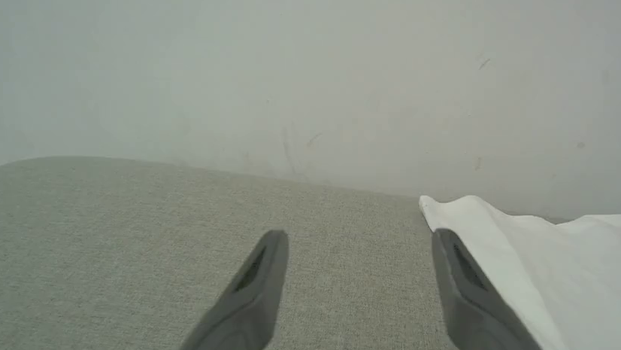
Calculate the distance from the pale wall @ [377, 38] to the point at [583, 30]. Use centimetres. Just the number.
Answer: 24
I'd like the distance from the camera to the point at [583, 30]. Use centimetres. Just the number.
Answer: 39
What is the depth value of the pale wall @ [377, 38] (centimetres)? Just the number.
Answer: 45
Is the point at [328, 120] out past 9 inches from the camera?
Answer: yes
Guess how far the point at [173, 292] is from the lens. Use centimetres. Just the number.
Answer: 26
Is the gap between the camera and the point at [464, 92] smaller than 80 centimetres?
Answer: yes
